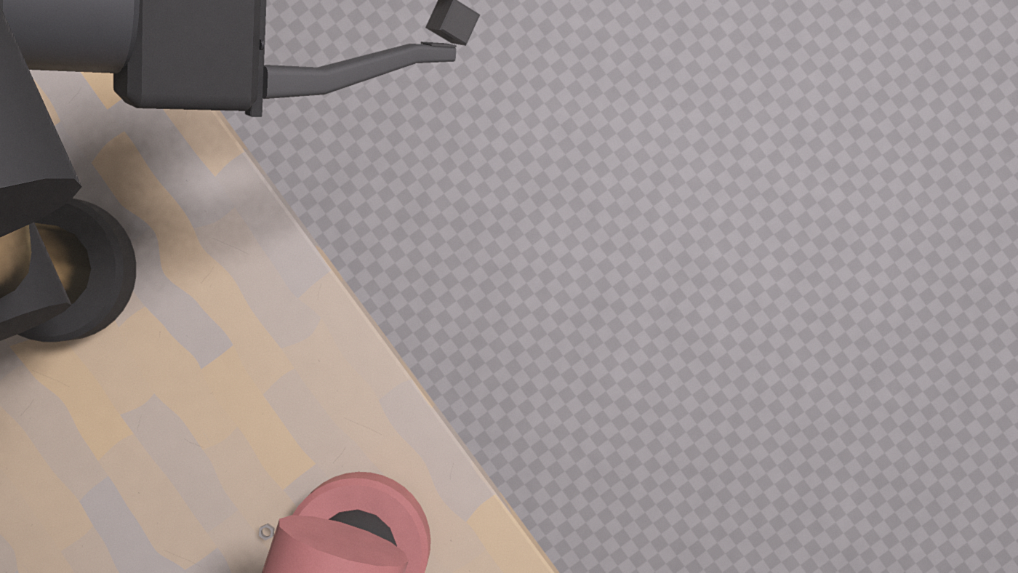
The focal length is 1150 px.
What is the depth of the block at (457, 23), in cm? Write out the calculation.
True size ≈ 2.2 cm
Opposite edges: (433, 12), (472, 30)
Size in the image = √((472 - 433)² + (30 - 12)²) = 43 px
Distance = focal length × true size / size in the image = 1150 × 2.2 / 43 = 58.8 cm
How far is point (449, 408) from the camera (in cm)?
162.9
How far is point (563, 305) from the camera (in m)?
1.629
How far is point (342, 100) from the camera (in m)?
1.629
